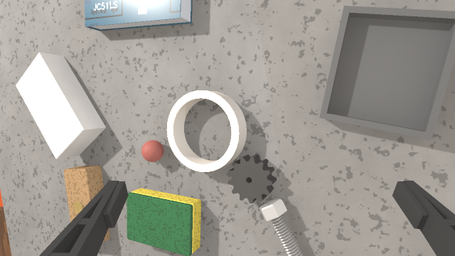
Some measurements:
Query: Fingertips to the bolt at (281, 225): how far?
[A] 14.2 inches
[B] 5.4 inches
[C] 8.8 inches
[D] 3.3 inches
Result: [C]
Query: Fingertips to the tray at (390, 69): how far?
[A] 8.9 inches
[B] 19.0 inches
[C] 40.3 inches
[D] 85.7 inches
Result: [A]
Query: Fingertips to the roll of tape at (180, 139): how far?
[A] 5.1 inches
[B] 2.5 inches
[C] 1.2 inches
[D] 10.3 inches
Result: [D]
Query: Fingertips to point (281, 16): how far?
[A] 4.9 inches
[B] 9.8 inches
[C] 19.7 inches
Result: [B]
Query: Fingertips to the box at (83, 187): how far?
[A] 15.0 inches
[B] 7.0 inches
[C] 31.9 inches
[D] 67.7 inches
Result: [A]
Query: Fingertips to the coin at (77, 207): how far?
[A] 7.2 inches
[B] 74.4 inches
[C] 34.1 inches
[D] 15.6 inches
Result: [D]
